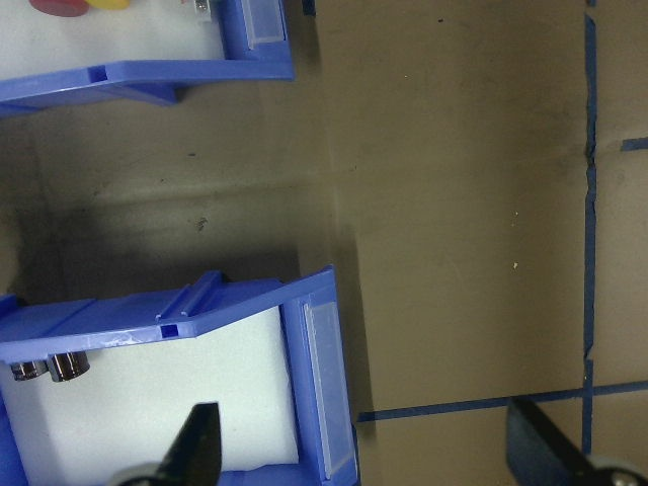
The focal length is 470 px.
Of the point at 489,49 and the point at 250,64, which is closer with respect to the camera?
the point at 250,64

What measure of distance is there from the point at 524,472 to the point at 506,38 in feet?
1.220

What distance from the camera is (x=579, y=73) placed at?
407 mm

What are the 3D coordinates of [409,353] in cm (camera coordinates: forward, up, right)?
(45.4, -10.8, 7.9)

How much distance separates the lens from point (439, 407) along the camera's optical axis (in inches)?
18.34

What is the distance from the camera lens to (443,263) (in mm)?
437

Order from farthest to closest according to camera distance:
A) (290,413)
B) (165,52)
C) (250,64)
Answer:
(290,413) → (165,52) → (250,64)

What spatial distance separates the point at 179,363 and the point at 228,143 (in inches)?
8.04

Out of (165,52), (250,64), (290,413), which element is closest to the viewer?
(250,64)

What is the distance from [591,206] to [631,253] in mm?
63

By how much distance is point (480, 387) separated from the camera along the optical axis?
1.518ft

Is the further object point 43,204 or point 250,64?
point 43,204

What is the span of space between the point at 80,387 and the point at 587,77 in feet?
1.743

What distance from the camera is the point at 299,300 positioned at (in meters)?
0.371

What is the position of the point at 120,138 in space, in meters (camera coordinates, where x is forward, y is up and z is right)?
(0.406, 0.090, -0.180)

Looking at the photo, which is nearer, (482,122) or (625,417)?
(482,122)

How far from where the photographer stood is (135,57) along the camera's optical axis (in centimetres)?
38.6

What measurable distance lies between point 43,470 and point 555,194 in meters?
0.545

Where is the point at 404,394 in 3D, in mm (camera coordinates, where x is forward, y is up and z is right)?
(462, -150, 75)

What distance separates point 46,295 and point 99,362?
0.267 ft

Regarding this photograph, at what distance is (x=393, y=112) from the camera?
16.11 inches

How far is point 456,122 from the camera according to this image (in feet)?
1.353

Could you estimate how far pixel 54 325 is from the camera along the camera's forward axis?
0.328 m
